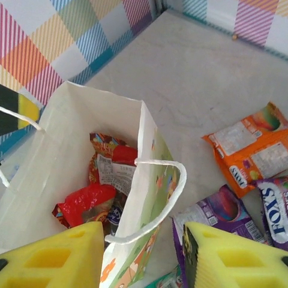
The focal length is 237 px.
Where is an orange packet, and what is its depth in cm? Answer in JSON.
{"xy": [259, 147], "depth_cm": 43.0}
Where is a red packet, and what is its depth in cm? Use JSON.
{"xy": [87, 201], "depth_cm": 34.9}
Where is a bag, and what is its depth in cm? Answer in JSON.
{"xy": [21, 186], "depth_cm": 25.9}
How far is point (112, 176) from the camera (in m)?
0.424
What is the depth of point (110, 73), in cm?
63.8
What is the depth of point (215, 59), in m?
0.574
